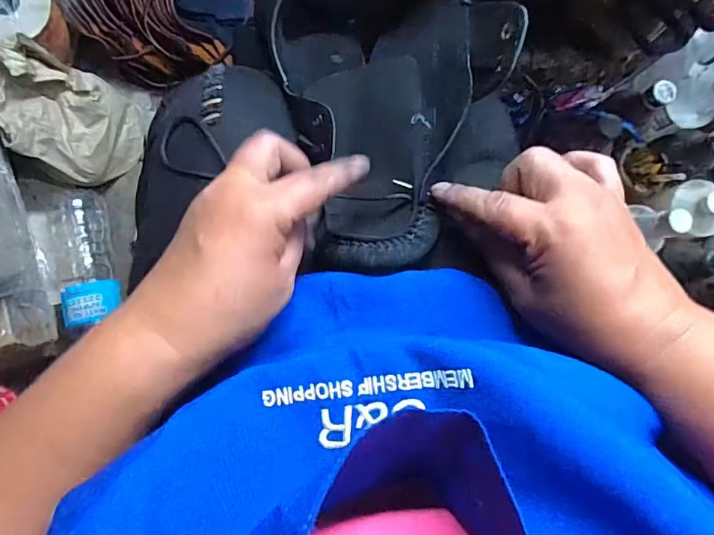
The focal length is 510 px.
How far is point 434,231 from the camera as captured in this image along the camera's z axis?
1.021ft

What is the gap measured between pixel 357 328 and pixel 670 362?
0.507ft

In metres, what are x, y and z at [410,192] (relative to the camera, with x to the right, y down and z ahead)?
(0.032, -0.047, 0.314)

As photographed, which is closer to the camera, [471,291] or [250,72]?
[471,291]

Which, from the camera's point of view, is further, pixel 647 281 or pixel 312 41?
pixel 312 41

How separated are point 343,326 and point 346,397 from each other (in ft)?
0.31

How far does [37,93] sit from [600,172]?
2.145 feet

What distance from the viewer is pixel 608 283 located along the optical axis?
255 mm

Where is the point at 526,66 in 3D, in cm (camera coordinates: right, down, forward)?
(16.5, -19.8, 50.3)

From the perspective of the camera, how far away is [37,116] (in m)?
0.61

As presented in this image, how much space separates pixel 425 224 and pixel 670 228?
0.45 m

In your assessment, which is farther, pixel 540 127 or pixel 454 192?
pixel 540 127

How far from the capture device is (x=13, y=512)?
20.8cm

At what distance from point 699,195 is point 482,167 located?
47.6cm

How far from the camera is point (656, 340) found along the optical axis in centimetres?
25.3

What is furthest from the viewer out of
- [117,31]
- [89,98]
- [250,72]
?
[117,31]

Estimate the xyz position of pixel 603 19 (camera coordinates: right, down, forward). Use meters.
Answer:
(0.233, -0.237, 0.494)

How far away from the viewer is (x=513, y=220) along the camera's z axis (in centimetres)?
27.1

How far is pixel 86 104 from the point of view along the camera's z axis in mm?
625

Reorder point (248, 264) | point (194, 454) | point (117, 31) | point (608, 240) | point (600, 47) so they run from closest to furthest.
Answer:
point (194, 454)
point (248, 264)
point (608, 240)
point (600, 47)
point (117, 31)

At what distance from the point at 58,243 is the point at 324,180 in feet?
1.77

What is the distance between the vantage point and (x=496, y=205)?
27.8 cm

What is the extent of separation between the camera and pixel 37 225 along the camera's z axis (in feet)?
2.29
